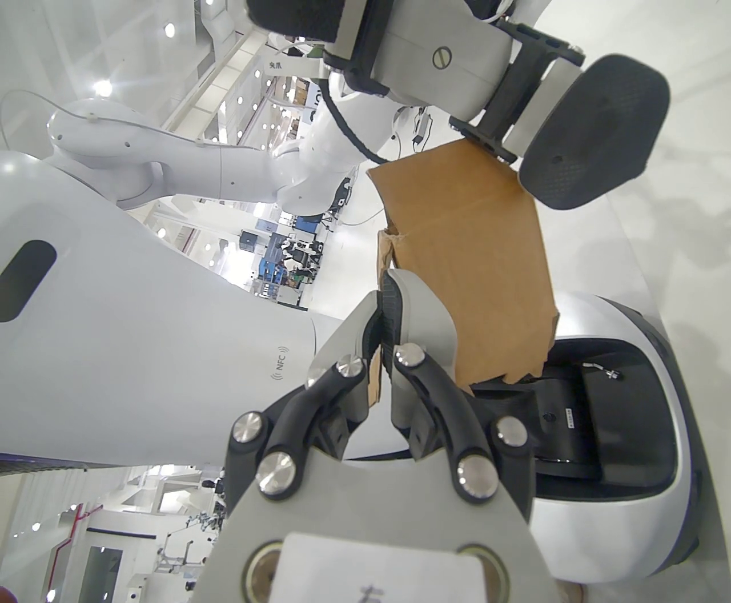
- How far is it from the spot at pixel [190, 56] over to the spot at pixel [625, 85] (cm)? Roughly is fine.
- 686 centimeters
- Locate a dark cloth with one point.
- dark cloth not found
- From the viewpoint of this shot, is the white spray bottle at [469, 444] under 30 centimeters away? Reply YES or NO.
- white spray bottle not found
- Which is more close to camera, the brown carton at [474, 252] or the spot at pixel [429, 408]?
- the spot at pixel [429, 408]
